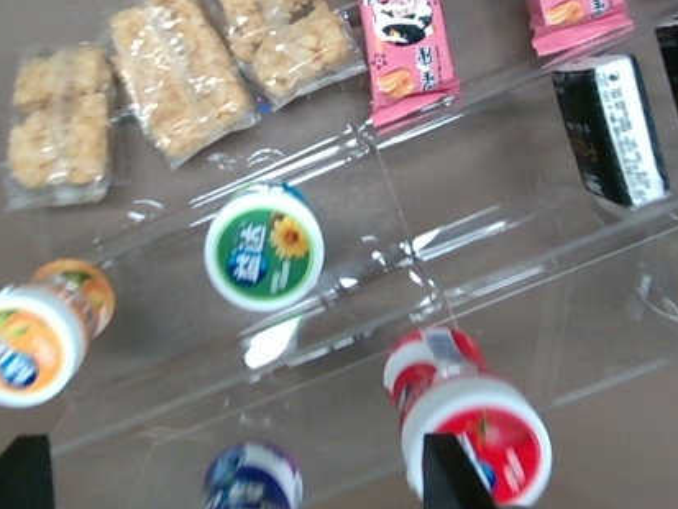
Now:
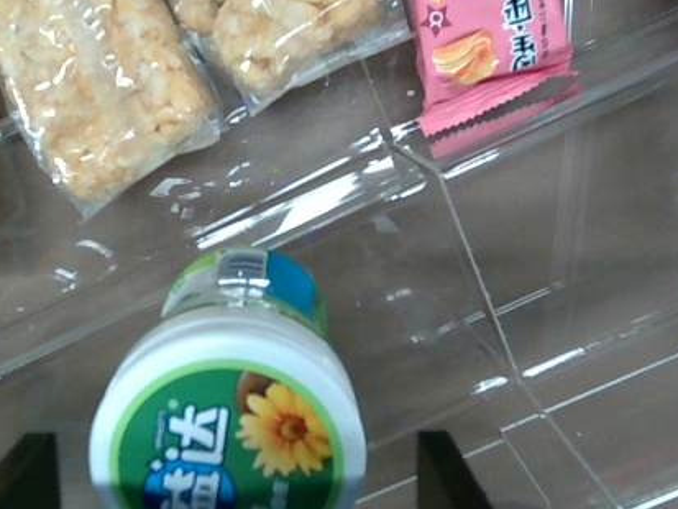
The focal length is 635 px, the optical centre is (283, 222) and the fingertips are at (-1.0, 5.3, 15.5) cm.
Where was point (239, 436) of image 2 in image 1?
[269, 240]
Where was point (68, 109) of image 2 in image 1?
[165, 103]
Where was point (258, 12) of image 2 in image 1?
[280, 52]
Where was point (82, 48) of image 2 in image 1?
[175, 68]
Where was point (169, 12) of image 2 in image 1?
[227, 49]
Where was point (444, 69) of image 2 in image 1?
[383, 89]
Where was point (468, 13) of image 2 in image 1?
[397, 58]
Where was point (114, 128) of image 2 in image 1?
[193, 116]
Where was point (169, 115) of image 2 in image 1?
[227, 109]
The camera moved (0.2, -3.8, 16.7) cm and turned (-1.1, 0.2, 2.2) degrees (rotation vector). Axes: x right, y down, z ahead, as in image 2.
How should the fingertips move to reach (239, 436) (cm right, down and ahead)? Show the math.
In image 1: (269, 240)
Lens distortion: small
Corrected for the turn = (269, 240) rotated by (1.1, -0.2, -2.2) degrees = (267, 228)
Parallax in y = 228 − 436 = -208 px
Pixels from centre = 228 − 222 = 6 px
Depth = (focal length × move down − pixels from centre × move ahead) / parallax = (635 × (-3.8) − 6 × 16.7) / (-208) = (-2413 − 100.2) / (-208) = -2513.2 / (-208) = 12.1 cm
Right of the camera = (x − centre x) × depth / focal length = (239 − 283) × 12.1 / 635 = -0.8 cm
Down from the camera = (y − centre y) × depth / focal length = (436 − 222) × 12.1 / 635 = 4.1 cm
From the fingertips = (right, down, depth) − fingertips = (-0.8, 4.1, 12.1) − (-1.0, 5.3, 15.5) = (0.2, -1.2, -3.4) cm
Would closing now pinch that exact spot? maybe
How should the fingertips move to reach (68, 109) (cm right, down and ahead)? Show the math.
In image 1: (165, 103)
Lens distortion: small
Corrected for the turn = (165, 103) rotated by (1.1, -0.2, -2.2) degrees = (158, 95)
Parallax in x = 158 − 68 = 90 px
Pixels from centre = 158 − 283 = -125 px
Depth = (focal length × move right − pixels from centre × move ahead) / parallax = (635 × 0.2 − (-125) × 16.7) / 90 = (127 − (-2087.5)) / 90 = 2214.5 / 90 = 24.6 cm
Right of the camera = (x − centre x) × depth / focal length = (68 − 283) × 24.6 / 635 = -8.3 cm
Down from the camera = (y − centre y) × depth / focal length = (109 − 222) × 24.6 / 635 = -4.4 cm
From the fingertips = (right, down, depth) − fingertips = (-8.3, -4.4, 24.6) − (-1.0, 5.3, 15.5) = (-7.3, -9.7, 9.1) cm
Would closing now pinch that exact spot? no
